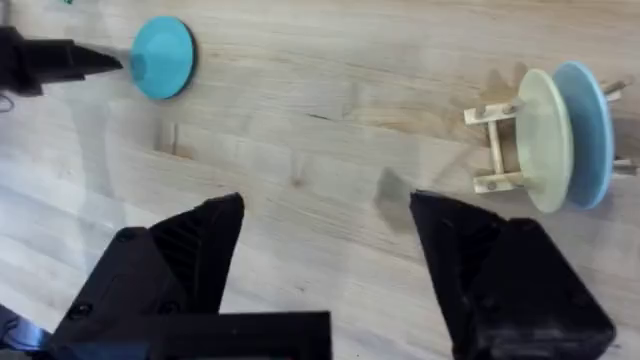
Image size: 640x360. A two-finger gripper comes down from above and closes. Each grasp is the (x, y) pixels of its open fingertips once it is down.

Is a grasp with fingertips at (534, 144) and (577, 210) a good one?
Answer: No

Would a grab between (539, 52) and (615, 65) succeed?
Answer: No

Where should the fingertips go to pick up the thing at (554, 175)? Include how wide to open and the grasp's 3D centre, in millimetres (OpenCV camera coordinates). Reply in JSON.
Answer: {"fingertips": [[464, 135], [594, 117]], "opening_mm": 87, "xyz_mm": [151, -36, 274]}

